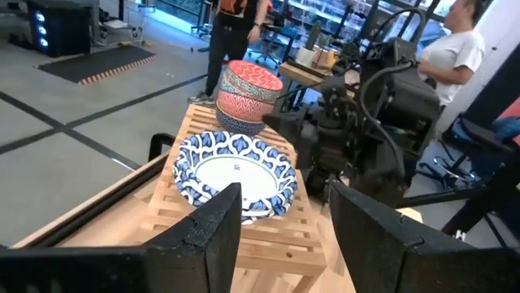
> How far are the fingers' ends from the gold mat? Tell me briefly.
I don't see any gold mat in this image.
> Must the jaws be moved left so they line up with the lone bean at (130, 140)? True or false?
I can't spot any lone bean.
> How far are the fingers' ends from the wide blue-and-white bowl? Tell me briefly.
Roughly 13.5 inches.
